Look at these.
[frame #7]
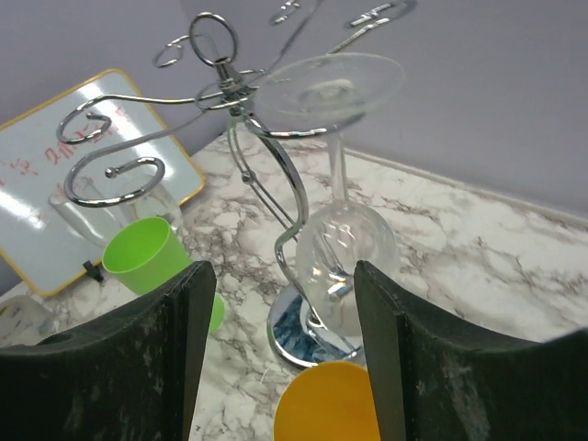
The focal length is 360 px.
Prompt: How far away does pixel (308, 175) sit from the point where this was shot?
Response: 690 millimeters

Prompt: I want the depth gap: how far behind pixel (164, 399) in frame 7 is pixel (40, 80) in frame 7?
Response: 561 millimeters

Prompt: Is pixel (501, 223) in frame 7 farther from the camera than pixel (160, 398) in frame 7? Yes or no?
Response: yes

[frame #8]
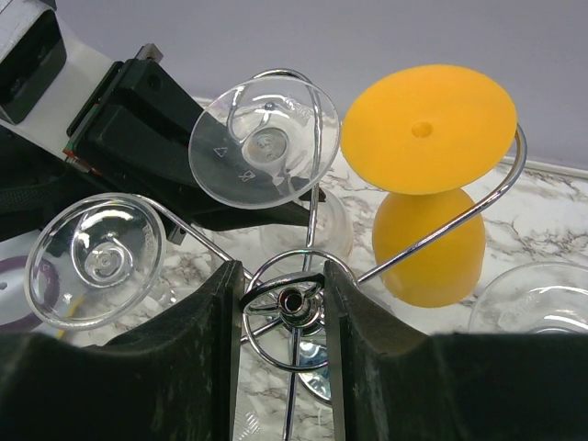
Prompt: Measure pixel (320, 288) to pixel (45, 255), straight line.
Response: 128 millimeters

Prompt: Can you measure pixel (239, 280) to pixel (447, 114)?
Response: 120 millimeters

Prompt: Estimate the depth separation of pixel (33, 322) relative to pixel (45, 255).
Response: 99 millimeters

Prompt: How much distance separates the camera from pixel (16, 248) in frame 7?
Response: 594 millimeters

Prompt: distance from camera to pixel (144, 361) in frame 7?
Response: 81 millimeters

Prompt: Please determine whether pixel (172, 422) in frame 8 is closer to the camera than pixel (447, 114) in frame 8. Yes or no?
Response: yes

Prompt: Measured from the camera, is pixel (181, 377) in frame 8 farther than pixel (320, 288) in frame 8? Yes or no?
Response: no

